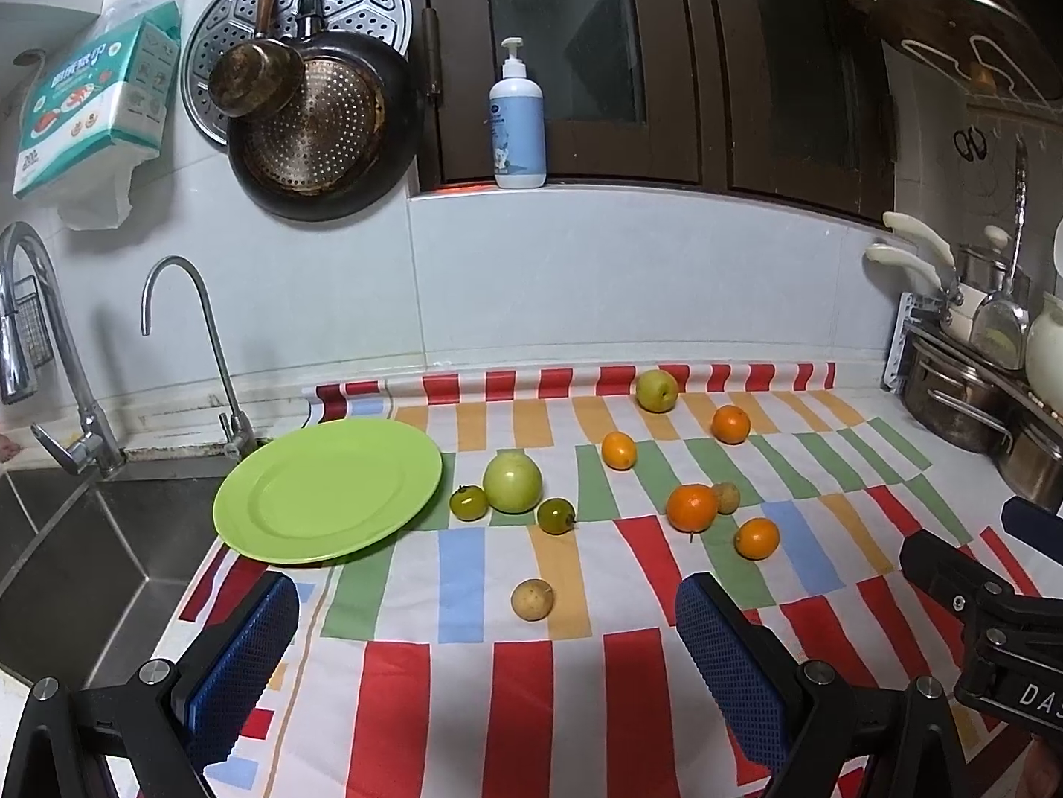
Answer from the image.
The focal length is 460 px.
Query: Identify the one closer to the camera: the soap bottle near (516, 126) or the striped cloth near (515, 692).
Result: the striped cloth
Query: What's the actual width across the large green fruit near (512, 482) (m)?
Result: 0.049 m
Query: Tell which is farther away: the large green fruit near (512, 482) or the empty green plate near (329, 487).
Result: the empty green plate
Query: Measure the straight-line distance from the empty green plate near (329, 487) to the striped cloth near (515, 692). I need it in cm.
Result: 26.3 cm
